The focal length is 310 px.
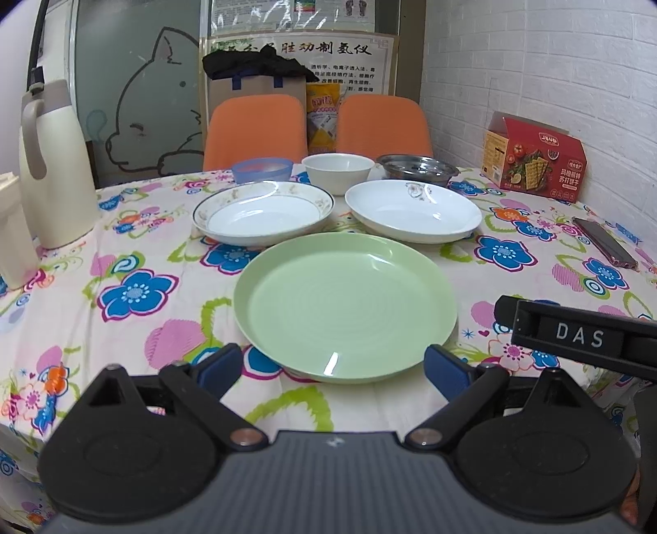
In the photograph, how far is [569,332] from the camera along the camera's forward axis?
8.8 centimetres

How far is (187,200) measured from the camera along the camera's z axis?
17.68 inches

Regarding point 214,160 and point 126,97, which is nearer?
point 214,160

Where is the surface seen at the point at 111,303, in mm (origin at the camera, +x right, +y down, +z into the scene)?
(-225, 30, 239)

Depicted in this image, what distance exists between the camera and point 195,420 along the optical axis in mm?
66

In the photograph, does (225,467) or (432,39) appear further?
(432,39)

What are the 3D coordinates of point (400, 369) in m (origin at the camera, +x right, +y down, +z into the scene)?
(0.038, 0.060, 0.181)

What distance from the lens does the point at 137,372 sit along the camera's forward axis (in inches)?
7.11

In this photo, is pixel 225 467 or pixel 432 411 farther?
pixel 432 411

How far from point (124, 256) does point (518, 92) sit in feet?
3.416

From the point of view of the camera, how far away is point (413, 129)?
1.033 m

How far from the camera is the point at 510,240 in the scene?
37.2cm

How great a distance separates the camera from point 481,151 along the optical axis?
0.953m

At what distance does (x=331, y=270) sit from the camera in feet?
0.968

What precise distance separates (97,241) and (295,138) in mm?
746

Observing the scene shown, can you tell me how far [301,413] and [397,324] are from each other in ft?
0.349

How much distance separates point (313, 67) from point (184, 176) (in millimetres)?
1044
